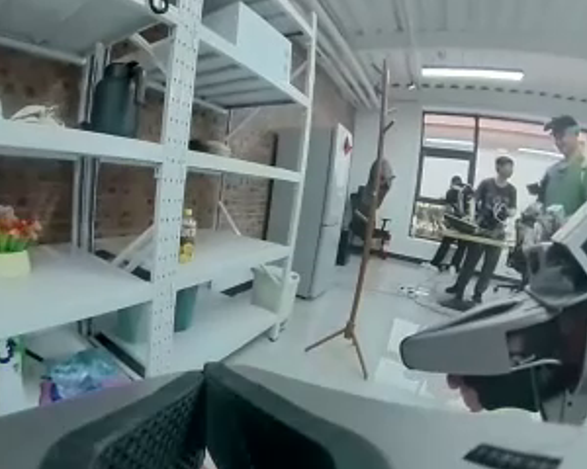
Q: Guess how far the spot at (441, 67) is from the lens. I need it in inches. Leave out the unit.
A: 128.1
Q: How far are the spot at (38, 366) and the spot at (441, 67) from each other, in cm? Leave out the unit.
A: 441.6
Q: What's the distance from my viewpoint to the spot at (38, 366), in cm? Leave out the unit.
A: 76.8
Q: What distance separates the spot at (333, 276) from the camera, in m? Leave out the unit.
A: 3.541
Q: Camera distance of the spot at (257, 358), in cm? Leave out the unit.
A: 157.5
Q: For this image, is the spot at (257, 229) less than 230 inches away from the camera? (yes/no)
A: Yes.
